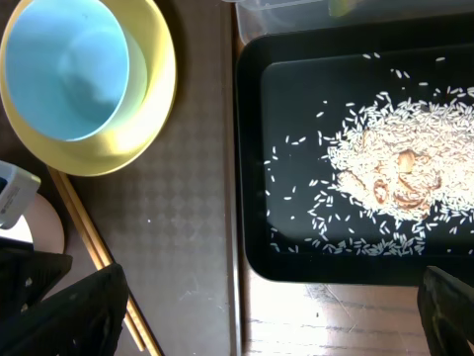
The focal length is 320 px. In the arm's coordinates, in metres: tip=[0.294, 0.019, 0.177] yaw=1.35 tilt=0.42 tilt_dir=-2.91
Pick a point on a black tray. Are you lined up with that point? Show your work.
Black tray: pixel (303, 68)
Where the gripper would land: (310, 204)
Gap right in the picture: about -0.006 m
Gap up in the picture: about 0.115 m
Picture right, in the arm's axes = (cos(yaw), sin(yaw)) = (cos(1.35), sin(1.35)) = (0.219, 0.976)
Picture up, in the arm's axes = (-sin(yaw), cos(yaw)) = (-0.976, 0.219)
Move = gap right * picture right + gap up * picture up = -0.006 * (0.219, 0.976) + 0.115 * (-0.976, 0.219) = (-0.114, 0.019) m
Target = tip + move = (0.294, 0.019) + (-0.114, 0.019) = (0.180, 0.038) m
Distance to move = sqrt((-0.114)^2 + 0.019^2) = 0.116 m
Lined up (within 0.02 m)? 0.116 >= 0.02, so no
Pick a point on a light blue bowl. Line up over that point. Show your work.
Light blue bowl: pixel (66, 47)
Where the gripper would land: (310, 204)
Gap right in the picture: about -0.233 m
Gap up in the picture: about 0.146 m
Picture right, in the arm's axes = (cos(yaw), sin(yaw)) = (cos(1.35), sin(1.35)) = (0.219, 0.976)
Picture up, in the arm's axes = (-sin(yaw), cos(yaw)) = (-0.976, 0.219)
Move = gap right * picture right + gap up * picture up = -0.233 * (0.219, 0.976) + 0.146 * (-0.976, 0.219) = (-0.194, -0.195) m
Target = tip + move = (0.294, 0.019) + (-0.194, -0.195) = (0.100, -0.176) m
Distance to move = sqrt((-0.194)^2 + (-0.195)^2) = 0.275 m
Lined up to begin with (within 0.02 m)? 0.275 >= 0.02, so no
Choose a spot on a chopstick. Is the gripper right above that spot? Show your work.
Chopstick: pixel (99, 253)
Where the gripper would land: (310, 204)
Gap right in the picture: about -0.212 m
Gap up in the picture: about -0.056 m
Picture right, in the arm's axes = (cos(yaw), sin(yaw)) = (cos(1.35), sin(1.35)) = (0.219, 0.976)
Picture up, in the arm's axes = (-sin(yaw), cos(yaw)) = (-0.976, 0.219)
Move = gap right * picture right + gap up * picture up = -0.212 * (0.219, 0.976) + (-0.056) * (-0.976, 0.219) = (0.008, -0.219) m
Target = tip + move = (0.294, 0.019) + (0.008, -0.219) = (0.302, -0.200) m
Distance to move = sqrt(0.008^2 + (-0.219)^2) = 0.219 m
Lined up (within 0.02 m)? 0.219 >= 0.02, so no
